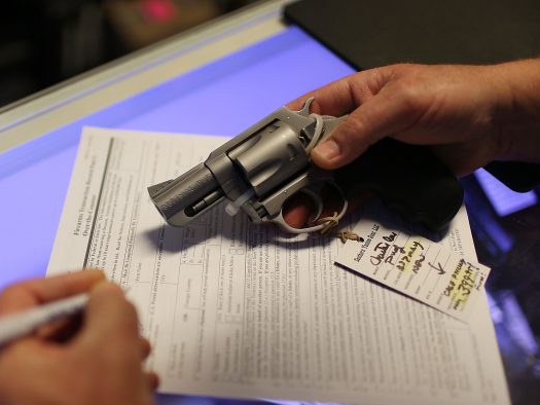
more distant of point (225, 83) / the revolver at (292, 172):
point (225, 83)
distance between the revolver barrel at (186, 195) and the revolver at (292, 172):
68 mm
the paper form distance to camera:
447 mm
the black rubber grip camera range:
454 mm
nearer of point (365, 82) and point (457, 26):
point (365, 82)
